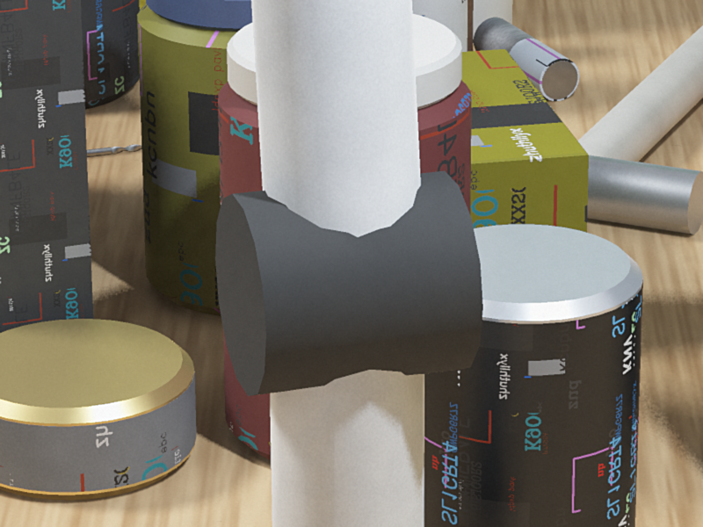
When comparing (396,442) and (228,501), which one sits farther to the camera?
(228,501)

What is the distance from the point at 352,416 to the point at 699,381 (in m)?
0.319

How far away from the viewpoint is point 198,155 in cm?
119.4

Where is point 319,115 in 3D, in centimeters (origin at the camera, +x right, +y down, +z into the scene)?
(-0.9, -4.0, 84.8)

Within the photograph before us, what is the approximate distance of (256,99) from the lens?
1.052m

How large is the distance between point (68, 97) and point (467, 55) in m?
0.222

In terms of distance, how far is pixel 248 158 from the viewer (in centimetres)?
105.8

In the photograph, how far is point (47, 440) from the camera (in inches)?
41.85

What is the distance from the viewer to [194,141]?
3.914 feet

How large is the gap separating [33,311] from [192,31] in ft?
0.412

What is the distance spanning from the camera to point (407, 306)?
85.6 cm

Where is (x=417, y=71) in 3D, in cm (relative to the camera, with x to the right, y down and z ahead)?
(2.2, -6.4, 104.5)

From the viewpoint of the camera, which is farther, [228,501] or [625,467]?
[228,501]

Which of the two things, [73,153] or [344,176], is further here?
[73,153]

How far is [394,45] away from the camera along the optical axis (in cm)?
85.1

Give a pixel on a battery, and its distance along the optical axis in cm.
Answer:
[531,58], 146.0 cm

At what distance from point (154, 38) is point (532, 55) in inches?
12.34

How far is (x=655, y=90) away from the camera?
1394 millimetres
